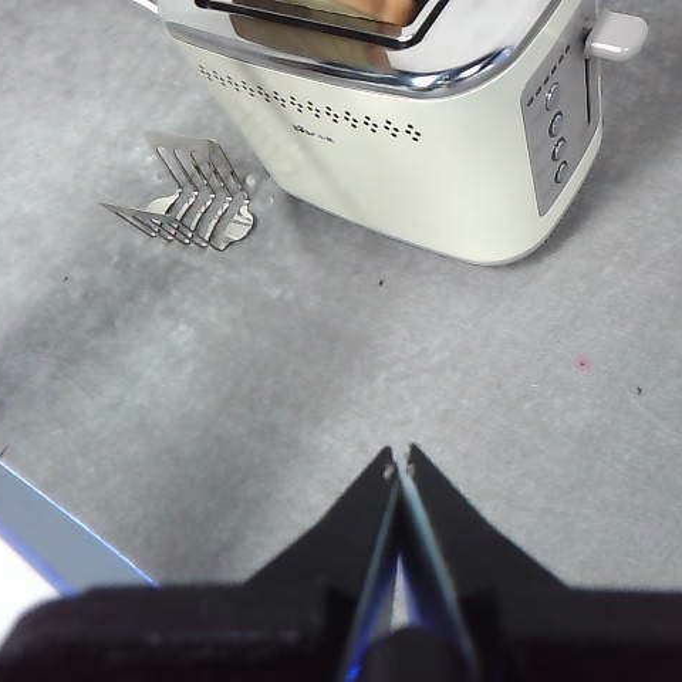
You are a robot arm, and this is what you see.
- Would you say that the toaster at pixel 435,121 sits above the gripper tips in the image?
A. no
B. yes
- B.
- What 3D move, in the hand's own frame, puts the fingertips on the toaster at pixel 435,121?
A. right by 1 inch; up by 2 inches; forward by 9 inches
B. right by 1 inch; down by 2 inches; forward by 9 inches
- A.
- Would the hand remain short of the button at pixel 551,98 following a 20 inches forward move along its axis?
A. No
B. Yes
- A.
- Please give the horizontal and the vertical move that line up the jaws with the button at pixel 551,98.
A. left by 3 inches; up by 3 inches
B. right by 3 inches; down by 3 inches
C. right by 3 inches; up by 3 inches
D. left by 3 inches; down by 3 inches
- C.
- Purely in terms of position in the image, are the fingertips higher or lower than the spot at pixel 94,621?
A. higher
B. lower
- A.
